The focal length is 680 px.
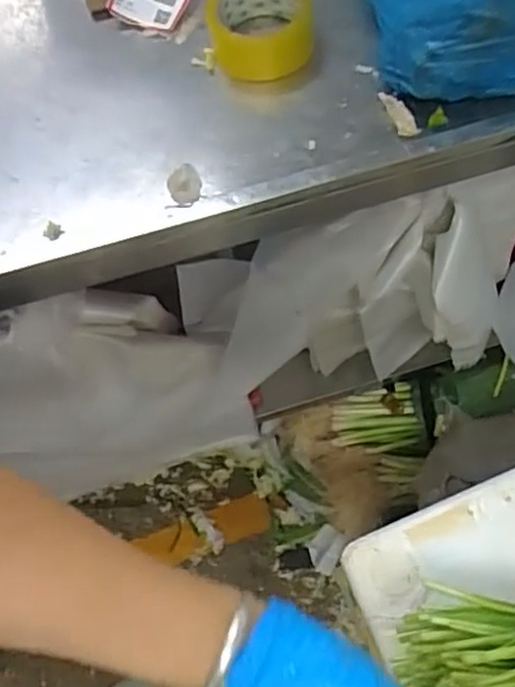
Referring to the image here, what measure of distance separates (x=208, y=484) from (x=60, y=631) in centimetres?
95.5

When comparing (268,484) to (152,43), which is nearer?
(152,43)

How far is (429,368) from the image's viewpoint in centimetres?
114.7

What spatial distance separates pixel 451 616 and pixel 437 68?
16.93 inches

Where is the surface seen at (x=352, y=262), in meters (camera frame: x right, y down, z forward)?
(0.100, -0.085, 0.712)

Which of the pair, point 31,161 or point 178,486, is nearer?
point 31,161

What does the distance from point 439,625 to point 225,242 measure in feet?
1.142

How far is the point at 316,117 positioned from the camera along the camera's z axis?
0.635 m

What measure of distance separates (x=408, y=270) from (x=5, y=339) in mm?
433

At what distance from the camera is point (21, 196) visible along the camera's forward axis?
0.622m

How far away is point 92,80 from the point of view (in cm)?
68.8

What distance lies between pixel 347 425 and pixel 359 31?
682 millimetres

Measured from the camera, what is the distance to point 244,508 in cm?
126.5

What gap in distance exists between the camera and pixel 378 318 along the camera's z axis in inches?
33.39

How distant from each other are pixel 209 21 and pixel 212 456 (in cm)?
82.0

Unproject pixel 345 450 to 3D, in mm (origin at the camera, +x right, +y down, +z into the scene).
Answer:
(154, 184, 1181)

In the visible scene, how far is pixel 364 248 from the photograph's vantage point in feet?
2.309

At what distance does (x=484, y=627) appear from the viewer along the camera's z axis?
18.76 inches

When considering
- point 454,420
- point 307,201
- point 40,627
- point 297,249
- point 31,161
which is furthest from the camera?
point 454,420

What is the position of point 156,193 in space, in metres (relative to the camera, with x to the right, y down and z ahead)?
(-0.088, -0.132, 0.604)

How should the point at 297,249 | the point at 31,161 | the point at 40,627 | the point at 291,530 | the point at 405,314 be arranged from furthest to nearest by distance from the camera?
1. the point at 291,530
2. the point at 405,314
3. the point at 297,249
4. the point at 31,161
5. the point at 40,627

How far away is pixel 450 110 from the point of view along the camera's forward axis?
2.002 ft

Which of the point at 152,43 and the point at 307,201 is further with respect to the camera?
the point at 152,43
